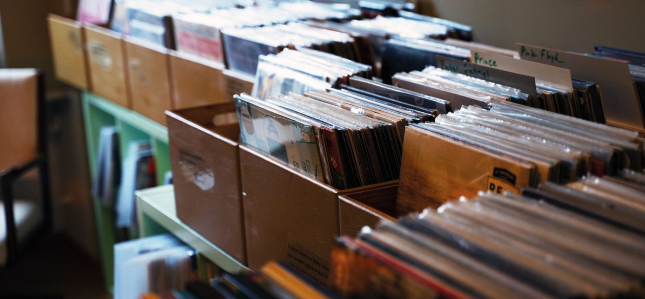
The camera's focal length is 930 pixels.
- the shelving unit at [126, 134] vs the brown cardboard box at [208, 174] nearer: The brown cardboard box.
